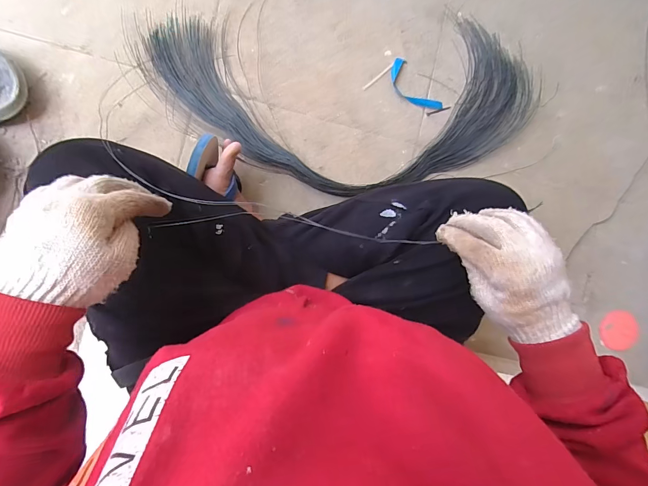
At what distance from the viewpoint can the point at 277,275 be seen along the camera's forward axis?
1.589ft

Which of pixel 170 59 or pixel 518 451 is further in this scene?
pixel 170 59

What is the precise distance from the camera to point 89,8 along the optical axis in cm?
56.6

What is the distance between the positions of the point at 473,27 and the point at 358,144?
28.9 centimetres

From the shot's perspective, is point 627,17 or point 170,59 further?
point 627,17

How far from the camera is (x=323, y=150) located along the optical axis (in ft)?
2.034

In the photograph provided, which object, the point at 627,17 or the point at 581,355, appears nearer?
the point at 581,355

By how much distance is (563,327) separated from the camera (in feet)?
0.996

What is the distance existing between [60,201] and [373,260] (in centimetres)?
35.5

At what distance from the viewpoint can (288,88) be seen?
0.615 m

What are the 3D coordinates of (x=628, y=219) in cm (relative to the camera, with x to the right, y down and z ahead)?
(56.9, -4.4, 66.6)

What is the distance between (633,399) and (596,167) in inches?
21.66

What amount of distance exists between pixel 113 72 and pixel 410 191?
50.5 centimetres

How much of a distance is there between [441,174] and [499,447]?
543mm

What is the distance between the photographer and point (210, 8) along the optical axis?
59.1 cm

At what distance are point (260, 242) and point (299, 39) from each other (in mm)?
385

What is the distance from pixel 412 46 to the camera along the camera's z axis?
2.082 ft

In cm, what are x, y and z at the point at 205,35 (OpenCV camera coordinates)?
(-19.7, -34.7, 59.0)

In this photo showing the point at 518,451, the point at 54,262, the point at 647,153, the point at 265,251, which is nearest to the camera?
the point at 518,451

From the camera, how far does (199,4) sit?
0.587 metres

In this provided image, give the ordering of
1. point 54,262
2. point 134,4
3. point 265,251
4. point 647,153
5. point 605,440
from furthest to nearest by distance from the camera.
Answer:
point 647,153 → point 134,4 → point 265,251 → point 605,440 → point 54,262

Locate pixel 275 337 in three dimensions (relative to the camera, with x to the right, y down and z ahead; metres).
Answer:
(-0.032, 0.063, 0.236)

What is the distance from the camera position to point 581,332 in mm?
304
